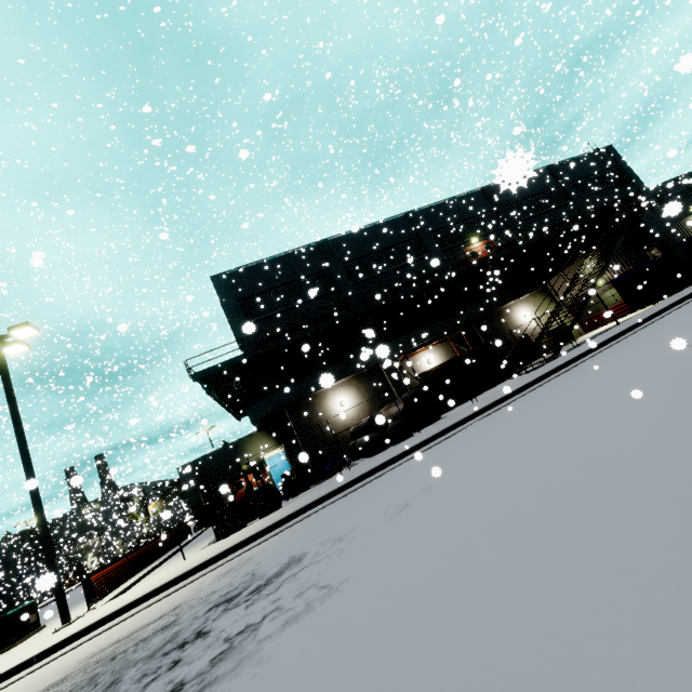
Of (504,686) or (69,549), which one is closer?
(504,686)

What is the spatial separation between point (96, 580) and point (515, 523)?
1579 centimetres

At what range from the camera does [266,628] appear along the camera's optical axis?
3.81 m

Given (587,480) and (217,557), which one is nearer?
(587,480)

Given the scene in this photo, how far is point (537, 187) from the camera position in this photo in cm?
3175

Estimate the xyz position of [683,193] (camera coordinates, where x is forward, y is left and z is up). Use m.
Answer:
(59.66, -58.26, 26.38)

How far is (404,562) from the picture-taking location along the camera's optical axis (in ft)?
12.1

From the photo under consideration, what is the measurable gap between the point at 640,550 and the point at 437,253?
89.2 feet

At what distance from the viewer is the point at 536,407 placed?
860 centimetres

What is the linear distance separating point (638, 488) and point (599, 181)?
41439 mm

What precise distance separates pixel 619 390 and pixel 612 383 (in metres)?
1.02

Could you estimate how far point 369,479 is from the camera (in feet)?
33.2

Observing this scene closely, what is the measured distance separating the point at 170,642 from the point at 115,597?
9615 mm

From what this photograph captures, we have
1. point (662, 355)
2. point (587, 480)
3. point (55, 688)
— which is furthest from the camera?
point (662, 355)

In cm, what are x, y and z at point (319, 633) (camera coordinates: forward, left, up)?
(317, 24, -263)

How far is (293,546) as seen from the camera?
7.01m

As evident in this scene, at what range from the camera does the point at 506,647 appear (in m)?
1.96

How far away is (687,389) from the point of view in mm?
4535

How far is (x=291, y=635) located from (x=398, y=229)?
2774cm

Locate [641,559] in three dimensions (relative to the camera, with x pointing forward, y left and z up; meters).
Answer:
(2.11, -1.81, -1.30)

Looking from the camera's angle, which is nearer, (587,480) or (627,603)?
(627,603)

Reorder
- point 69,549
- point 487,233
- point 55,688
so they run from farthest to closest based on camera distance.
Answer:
point 69,549, point 487,233, point 55,688

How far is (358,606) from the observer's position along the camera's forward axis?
130 inches
